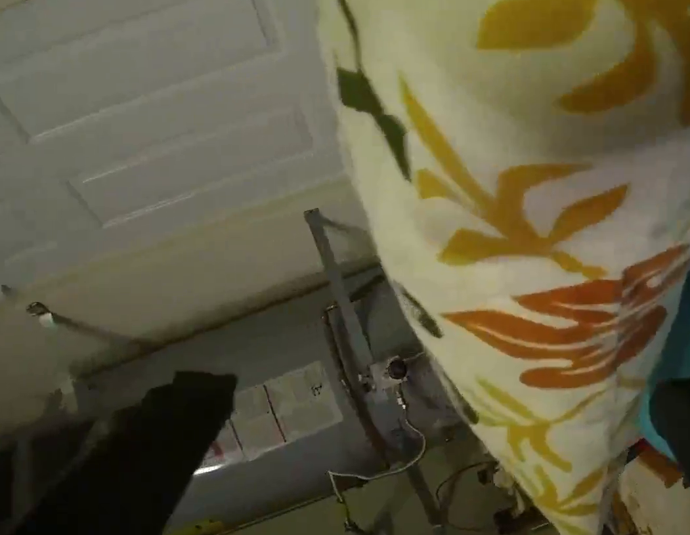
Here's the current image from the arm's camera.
Estimate the camera's range to the point at column 121, row 358. (in feet) Digits only. Answer: 7.4
Estimate the camera's range to the point at column 251, row 111. (in feet) Digits only. Answer: 5.2
Estimate the camera's range to the point at column 0, row 414. (in feet) Digits only. Answer: 7.6
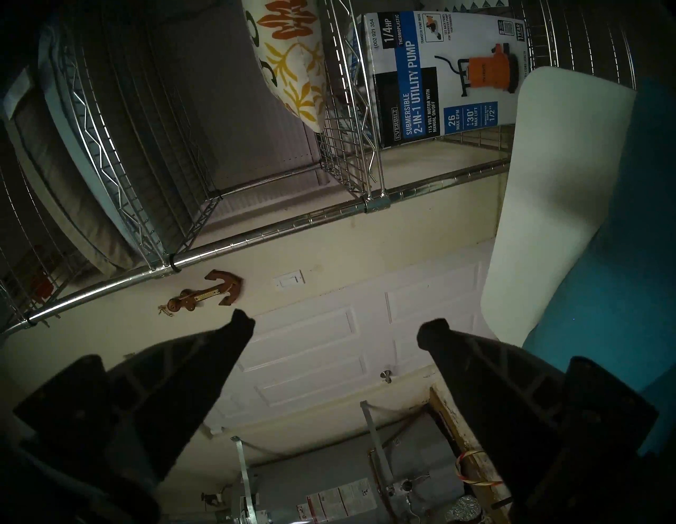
Estimate the camera's range to the point at column 259, row 488. (in feet) Digits only. Answer: 4.6
Estimate the camera's range to the point at column 176, row 115. (in feet) Digits only. Answer: 2.0
Estimate the camera's range to the point at column 449, row 472. (in feet) Digits only. Answer: 3.9
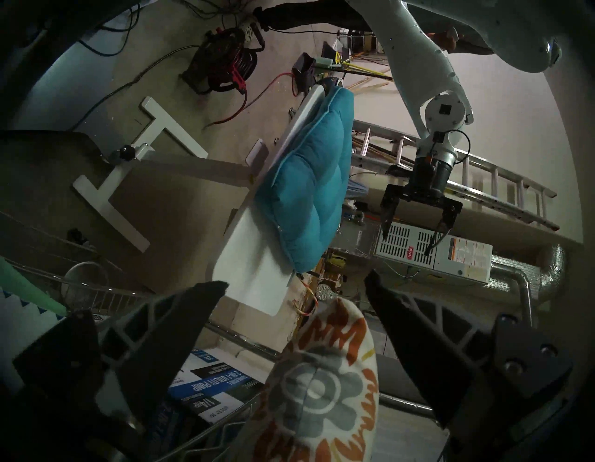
Estimate the camera's range to the point at column 389, row 426. (in feet) Digits only. Answer: 4.2
Estimate the camera's range to the point at column 483, row 273. (in feet) Digits only. Answer: 5.4
Estimate the camera's range to the point at column 259, row 166. (in feet) Digits only. Answer: 1.8
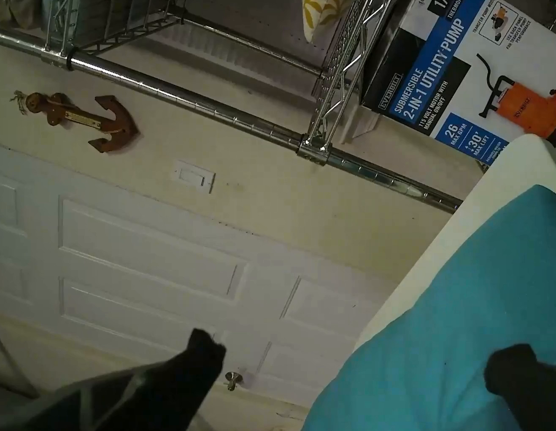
Estimate the camera's range to the point at column 200, row 294. (in feet) Digits only. Answer: 4.8
Estimate the camera's range to the point at column 198, row 275. (in feet) Digits only. Answer: 4.7
Estimate the camera's range to the point at column 194, row 230. (in feet) Digits only. Answer: 4.3
